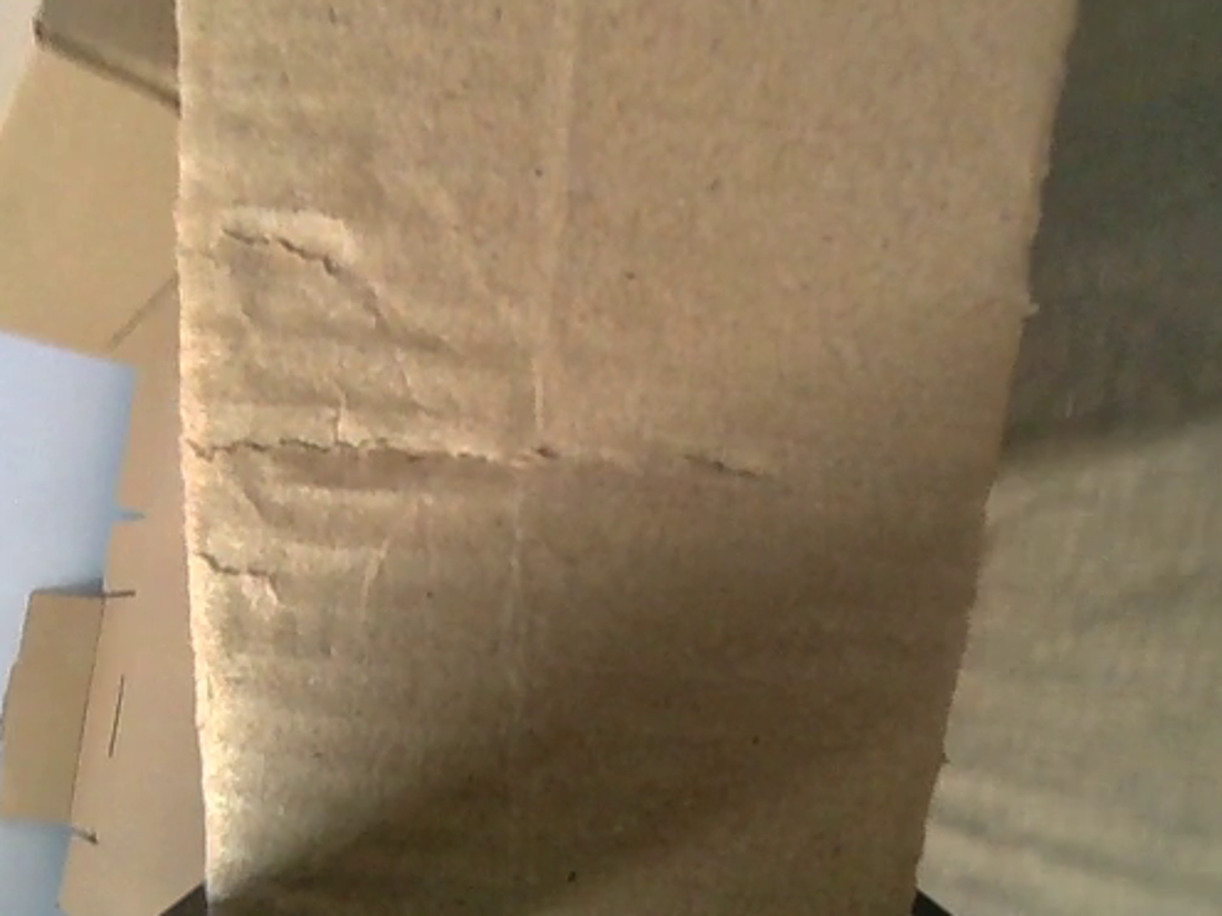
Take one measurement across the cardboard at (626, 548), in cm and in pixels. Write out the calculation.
True size ~ 5.7 cm
Opposite edges: (188, 548), (978, 548)
Size in pixels = 978 - 188 = 790 px
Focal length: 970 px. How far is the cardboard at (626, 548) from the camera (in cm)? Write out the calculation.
Depth = focal length * true size / size in pixels = 970 * 5.7 / 790 = 7.0 cm
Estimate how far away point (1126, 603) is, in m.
0.187
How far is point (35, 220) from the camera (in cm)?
27.2
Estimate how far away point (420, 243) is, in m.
0.065
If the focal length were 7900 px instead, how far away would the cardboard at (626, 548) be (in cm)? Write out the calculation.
Depth = focal length * true size / size in pixels = 7900 * 5.7 / 790 = 57.0 cm
